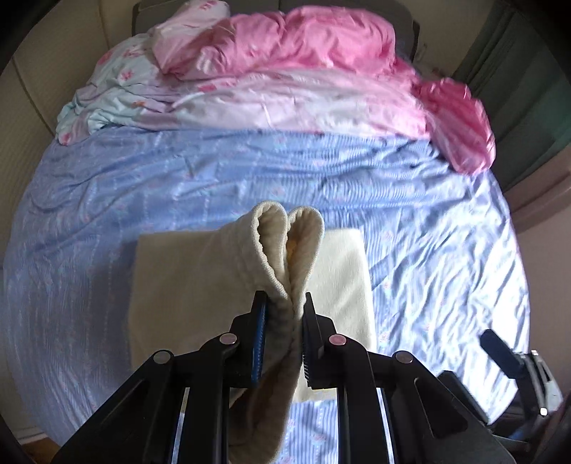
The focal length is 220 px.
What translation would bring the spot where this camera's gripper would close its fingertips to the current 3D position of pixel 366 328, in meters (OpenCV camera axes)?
(0.120, 0.089, 0.147)

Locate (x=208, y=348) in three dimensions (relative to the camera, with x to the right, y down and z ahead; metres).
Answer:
(-0.027, 0.039, 0.070)

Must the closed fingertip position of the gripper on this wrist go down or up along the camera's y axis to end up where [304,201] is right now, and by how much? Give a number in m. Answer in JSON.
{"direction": "up", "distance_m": 0.097}

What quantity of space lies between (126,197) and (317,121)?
0.374 m

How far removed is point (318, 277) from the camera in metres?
0.293

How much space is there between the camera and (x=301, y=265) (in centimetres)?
11.1

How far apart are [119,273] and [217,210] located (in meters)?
0.195

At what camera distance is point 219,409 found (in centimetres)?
4.5

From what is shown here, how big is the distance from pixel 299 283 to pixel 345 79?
1.653ft

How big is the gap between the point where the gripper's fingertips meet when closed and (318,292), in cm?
17.1

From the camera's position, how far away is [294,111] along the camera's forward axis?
375 millimetres

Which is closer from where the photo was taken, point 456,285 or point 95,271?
point 95,271

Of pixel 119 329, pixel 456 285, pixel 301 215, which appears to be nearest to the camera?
pixel 301 215

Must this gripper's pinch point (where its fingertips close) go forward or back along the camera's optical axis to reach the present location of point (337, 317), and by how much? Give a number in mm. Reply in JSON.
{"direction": "forward", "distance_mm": 152}

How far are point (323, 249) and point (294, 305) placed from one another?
0.655 feet

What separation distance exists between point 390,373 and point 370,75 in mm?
640

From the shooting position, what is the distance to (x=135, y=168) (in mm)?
314

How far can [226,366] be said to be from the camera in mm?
66

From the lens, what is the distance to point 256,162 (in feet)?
1.118

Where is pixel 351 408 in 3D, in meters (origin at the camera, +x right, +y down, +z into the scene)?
(0.019, 0.045, 0.045)

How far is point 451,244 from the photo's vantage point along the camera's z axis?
372mm

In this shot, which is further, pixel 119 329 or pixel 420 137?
pixel 420 137

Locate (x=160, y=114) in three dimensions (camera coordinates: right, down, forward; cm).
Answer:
(-26.5, -27.5, 36.0)

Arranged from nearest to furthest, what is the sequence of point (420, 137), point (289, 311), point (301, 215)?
point (289, 311) → point (301, 215) → point (420, 137)

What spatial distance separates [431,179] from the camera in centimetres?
40.9

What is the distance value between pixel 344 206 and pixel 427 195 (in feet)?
0.693

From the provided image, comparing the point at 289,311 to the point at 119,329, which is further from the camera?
the point at 119,329
